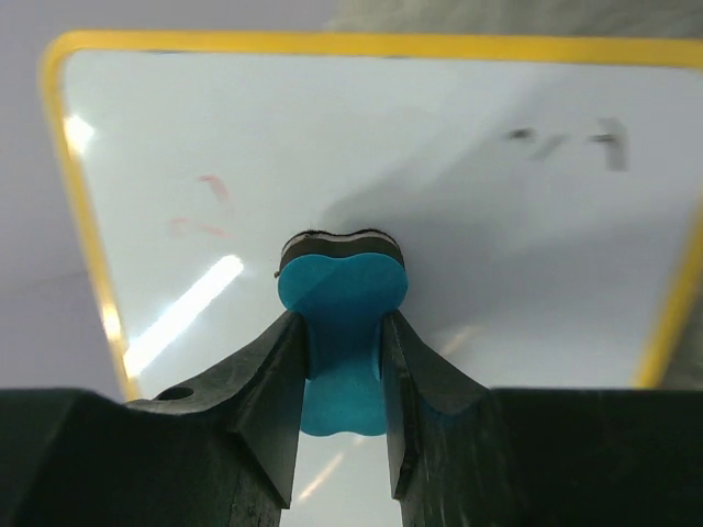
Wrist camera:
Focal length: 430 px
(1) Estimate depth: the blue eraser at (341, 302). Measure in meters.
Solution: 0.125 m.
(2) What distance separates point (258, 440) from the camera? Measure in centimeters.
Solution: 7.5 cm.
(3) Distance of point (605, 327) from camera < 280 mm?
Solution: Yes.
